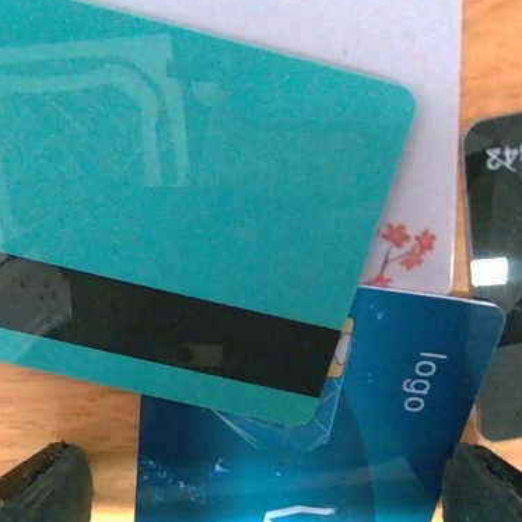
**Question:** Suppose the white VIP card at x=371, y=11 is moved to where the teal card at x=73, y=188 now sits. Which way does it go in the image, left or right?
1) left
2) right
**Answer:** 1

**Question:** Which way, rightward or leftward in the camera's view, must the teal card at x=73, y=188 be slid to knock into the white VIP card at x=371, y=11?
1) rightward
2) leftward
**Answer:** 1

